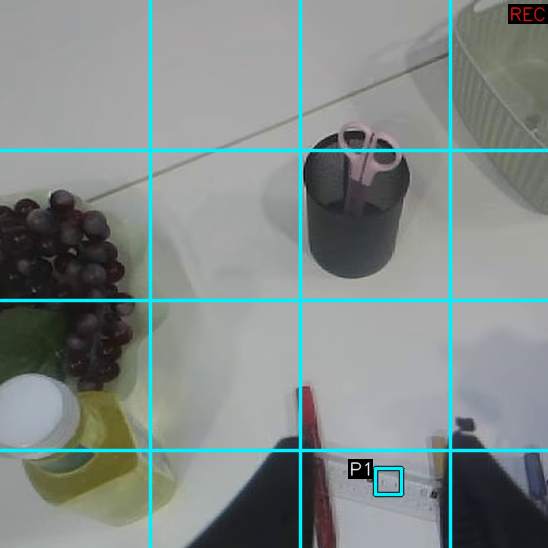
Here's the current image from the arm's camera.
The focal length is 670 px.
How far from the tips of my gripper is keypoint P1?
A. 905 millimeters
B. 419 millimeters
B
